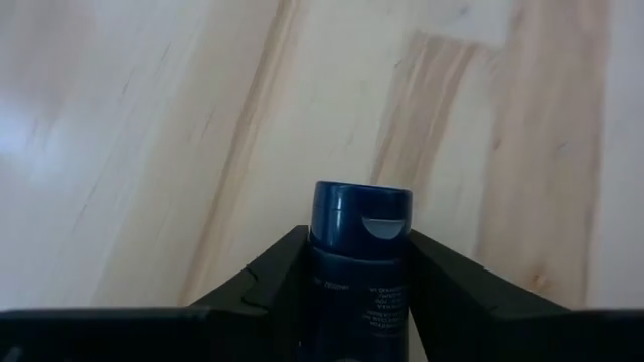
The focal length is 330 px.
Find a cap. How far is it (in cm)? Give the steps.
Position in the image: (352, 219)
Edge pixels: (312, 217), (410, 226)
Apparent size = √((410 - 312)² + (226 - 217)²) = 98 px
True size ≈ 2.7 cm
Distance = focal length × true size / apparent size = 330 × 2.7 / 98 = 9.1 cm
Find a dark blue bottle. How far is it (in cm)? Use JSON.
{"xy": [359, 262], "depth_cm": 8.2}
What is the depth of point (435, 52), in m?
0.14
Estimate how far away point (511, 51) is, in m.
0.14
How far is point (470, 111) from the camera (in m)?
0.13
